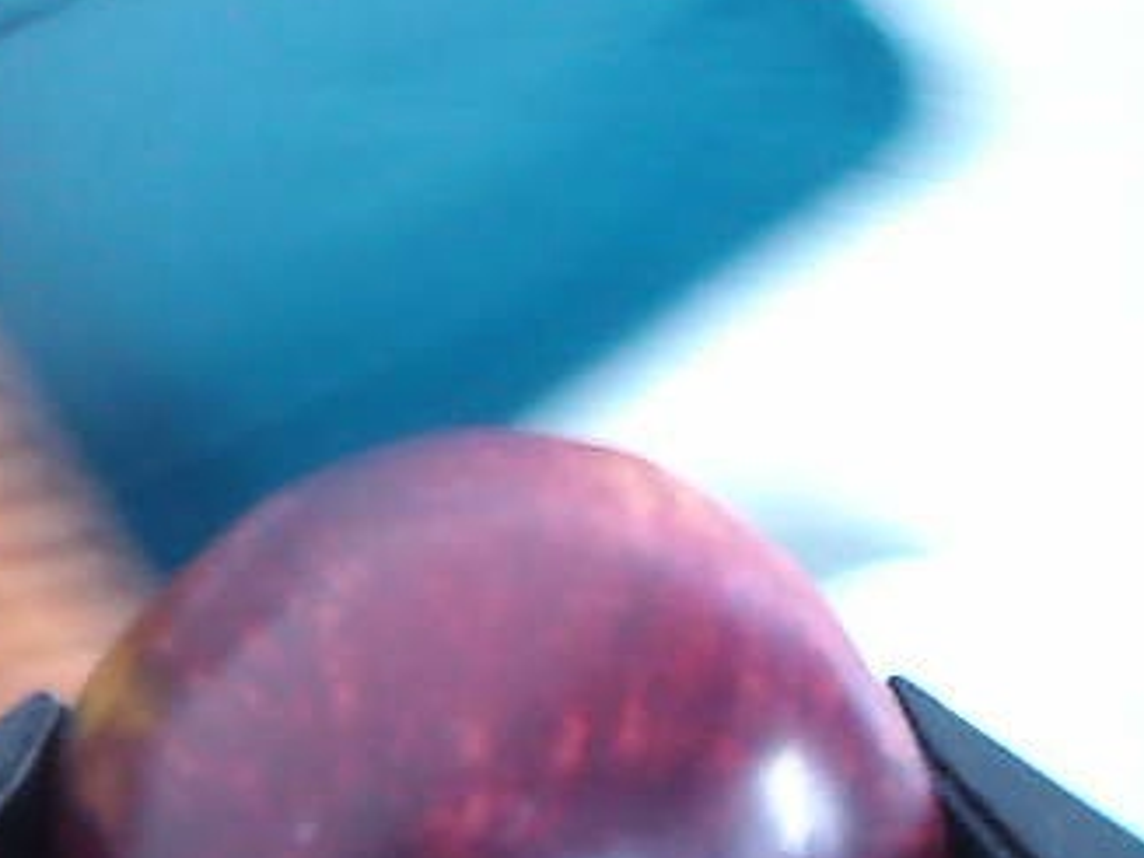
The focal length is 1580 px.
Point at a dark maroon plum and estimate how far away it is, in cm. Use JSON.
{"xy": [502, 821], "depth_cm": 8.6}
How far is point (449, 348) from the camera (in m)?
0.371
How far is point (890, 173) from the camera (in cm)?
42.5
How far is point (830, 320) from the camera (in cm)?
40.3
